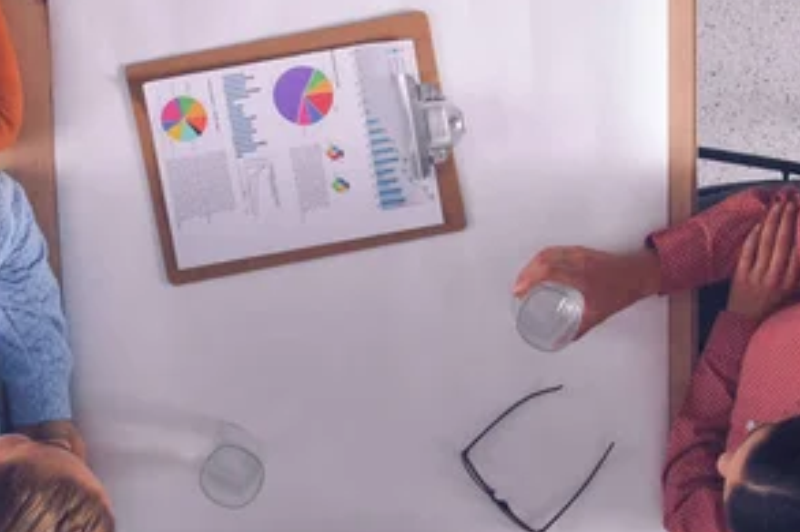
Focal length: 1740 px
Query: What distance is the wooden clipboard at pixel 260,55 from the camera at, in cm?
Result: 193.2
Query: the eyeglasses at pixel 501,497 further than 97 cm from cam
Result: Yep
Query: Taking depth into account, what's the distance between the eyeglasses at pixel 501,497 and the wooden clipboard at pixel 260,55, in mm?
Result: 567
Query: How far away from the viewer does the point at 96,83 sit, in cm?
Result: 194.5
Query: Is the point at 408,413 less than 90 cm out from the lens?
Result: Nope
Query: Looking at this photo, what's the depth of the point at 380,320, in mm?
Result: 1951
